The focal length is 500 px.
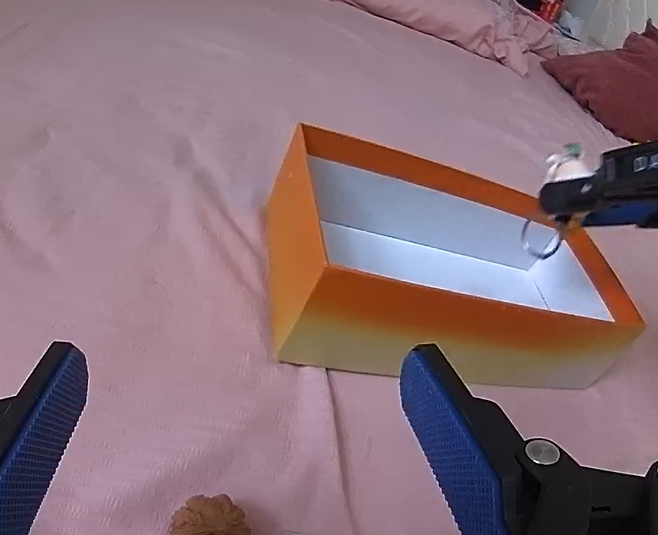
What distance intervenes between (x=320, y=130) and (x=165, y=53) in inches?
10.15

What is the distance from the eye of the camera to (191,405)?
0.658 ft

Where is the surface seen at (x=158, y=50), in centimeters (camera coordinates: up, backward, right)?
(21.7, -44.3, -16.6)

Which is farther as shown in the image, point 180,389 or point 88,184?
point 88,184

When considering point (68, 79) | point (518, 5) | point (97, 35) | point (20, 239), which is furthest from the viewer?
point (518, 5)

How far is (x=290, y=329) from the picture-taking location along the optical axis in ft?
0.73

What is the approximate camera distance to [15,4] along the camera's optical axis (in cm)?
42.7

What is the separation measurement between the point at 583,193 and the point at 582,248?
17.1cm

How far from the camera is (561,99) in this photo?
0.95m

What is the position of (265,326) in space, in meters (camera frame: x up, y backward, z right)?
(-0.030, -0.250, -0.032)

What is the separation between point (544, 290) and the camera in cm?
37.7

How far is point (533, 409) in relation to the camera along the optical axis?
28.0cm

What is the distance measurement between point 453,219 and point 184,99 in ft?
0.78

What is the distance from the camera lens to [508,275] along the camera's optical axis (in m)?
0.38

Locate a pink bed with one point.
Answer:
(2, 205)

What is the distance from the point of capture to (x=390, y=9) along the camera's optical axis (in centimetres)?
88.4

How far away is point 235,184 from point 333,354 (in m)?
0.15

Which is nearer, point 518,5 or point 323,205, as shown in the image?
point 323,205
